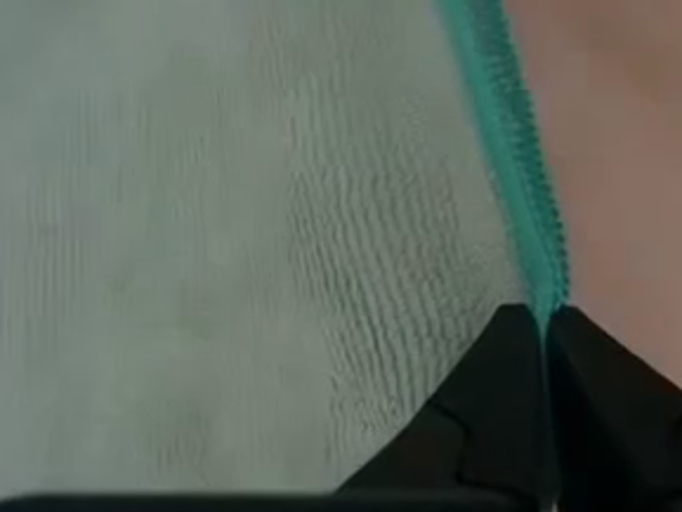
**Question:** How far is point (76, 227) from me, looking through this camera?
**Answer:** 16.7 cm.

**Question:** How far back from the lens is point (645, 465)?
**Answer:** 6.0 cm.

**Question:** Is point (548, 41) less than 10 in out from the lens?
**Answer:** Yes.

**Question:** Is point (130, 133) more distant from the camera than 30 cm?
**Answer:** No.

